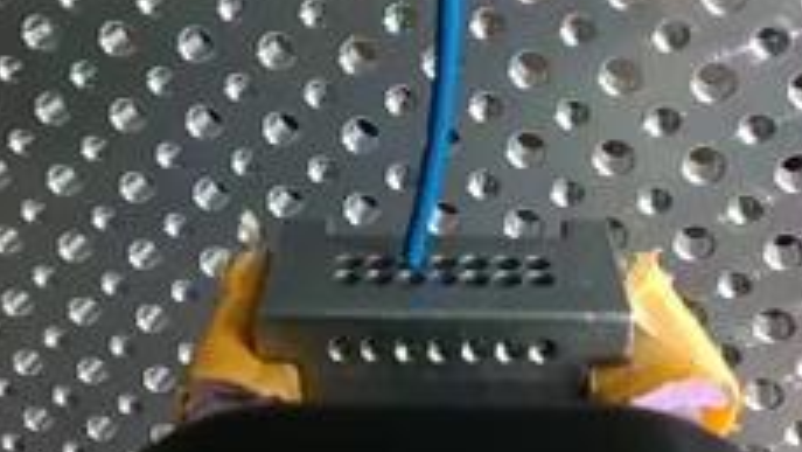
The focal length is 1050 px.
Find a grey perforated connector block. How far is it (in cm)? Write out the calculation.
Position in the image: (488, 327)
Endpoints: (257, 313), (628, 313)
Apparent size = 628 - 257 = 371 px
Real size ≈ 4.0 cm
Distance = focal length × real size / apparent size = 1050 × 4.0 / 371 = 11.3 cm
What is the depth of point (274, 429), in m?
0.081
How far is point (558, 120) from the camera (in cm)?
24.1
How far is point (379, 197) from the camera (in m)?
0.259
